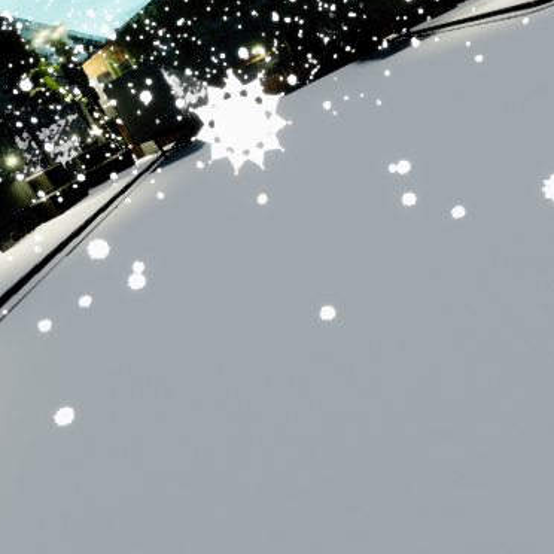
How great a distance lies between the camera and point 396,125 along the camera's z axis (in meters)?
8.81

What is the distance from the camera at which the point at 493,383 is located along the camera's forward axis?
2579 mm

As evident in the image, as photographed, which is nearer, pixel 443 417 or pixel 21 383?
pixel 443 417

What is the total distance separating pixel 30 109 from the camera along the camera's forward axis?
2507 centimetres

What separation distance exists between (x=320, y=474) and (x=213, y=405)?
1250 millimetres

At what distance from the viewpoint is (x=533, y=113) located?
598 cm

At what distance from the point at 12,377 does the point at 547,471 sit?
20.5 ft

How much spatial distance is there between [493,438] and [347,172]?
5.81 m

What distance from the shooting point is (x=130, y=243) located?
34.4ft

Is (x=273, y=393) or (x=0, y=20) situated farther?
(x=0, y=20)

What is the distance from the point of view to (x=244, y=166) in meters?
12.6

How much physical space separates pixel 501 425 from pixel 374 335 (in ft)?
3.99

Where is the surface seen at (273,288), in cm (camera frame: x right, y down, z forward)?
(-3, 11, 498)

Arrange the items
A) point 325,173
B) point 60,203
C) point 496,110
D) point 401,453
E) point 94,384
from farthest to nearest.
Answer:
point 60,203 > point 325,173 > point 496,110 > point 94,384 > point 401,453

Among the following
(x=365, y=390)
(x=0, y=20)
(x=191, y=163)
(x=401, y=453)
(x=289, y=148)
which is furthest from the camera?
(x=0, y=20)

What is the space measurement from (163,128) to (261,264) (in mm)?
18042

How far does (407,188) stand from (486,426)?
152 inches

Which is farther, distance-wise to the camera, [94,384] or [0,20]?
[0,20]

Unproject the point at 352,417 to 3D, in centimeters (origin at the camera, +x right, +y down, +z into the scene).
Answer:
(46, 83, 286)

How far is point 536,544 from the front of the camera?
183 centimetres

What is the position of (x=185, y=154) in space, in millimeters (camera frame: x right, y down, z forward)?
(-4495, -6151, 23647)

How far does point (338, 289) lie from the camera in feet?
14.1

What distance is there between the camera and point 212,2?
29.8 metres
